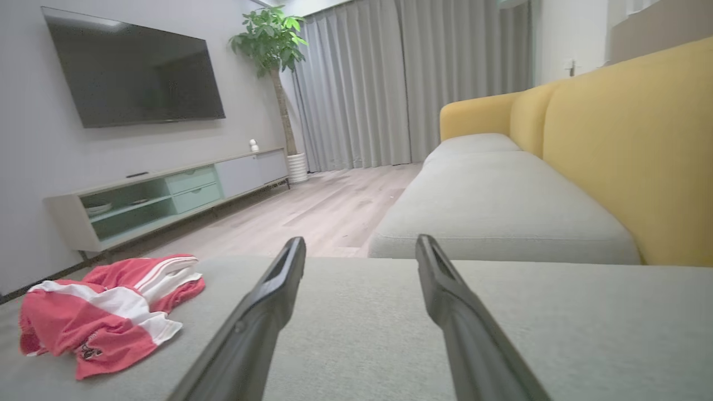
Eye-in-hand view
On a centred gripper, which side is a bumper pad against the TV least needed, right or left? -> right
If a divider is placed between the potted plant and the TV, on which side of it in the image does the potted plant end up, left or right? -> right
The garment at (95,318) lands on which side, left or right, if the image is flipped side-to-side? -> right
A hand reaching in from which edge of the photo is less likely to knock the grey sofa cushion at (501,209), left or right? -> left
Is it true that the garment at (95,318) is anywhere but the left half of the image? -> no
